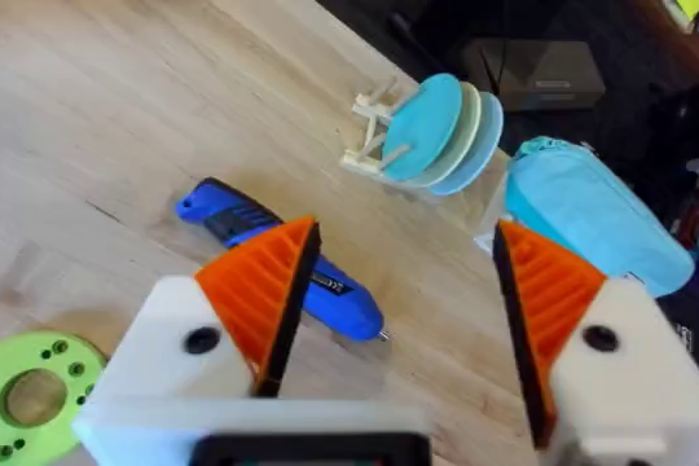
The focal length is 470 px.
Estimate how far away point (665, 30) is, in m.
1.124
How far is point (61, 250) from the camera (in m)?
0.362
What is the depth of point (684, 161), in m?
2.230
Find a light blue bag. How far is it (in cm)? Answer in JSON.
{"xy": [571, 199], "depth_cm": 48.0}
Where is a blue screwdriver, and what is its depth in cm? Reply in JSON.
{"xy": [218, 207], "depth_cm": 38.8}
